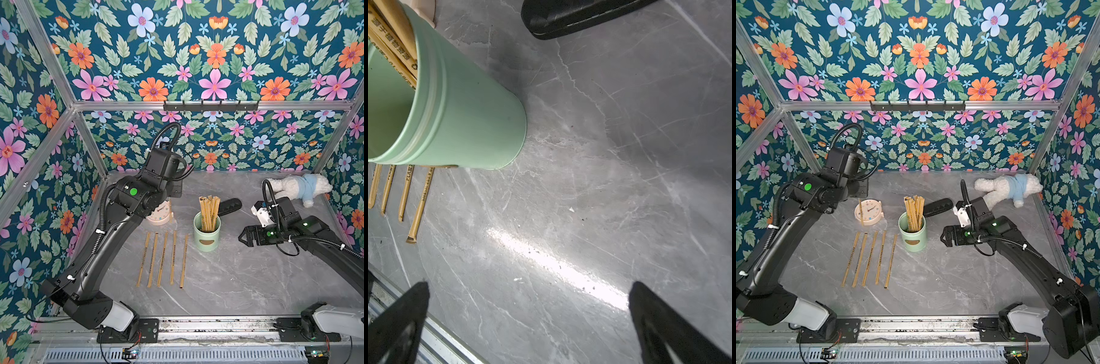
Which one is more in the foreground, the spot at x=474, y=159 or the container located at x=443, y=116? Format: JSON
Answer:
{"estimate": "container located at x=443, y=116"}
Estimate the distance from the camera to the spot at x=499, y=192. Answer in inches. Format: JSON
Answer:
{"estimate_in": 10.7}
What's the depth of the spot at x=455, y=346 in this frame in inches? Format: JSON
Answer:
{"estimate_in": 11.6}
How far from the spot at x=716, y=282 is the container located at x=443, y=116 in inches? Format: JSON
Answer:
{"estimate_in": 10.6}
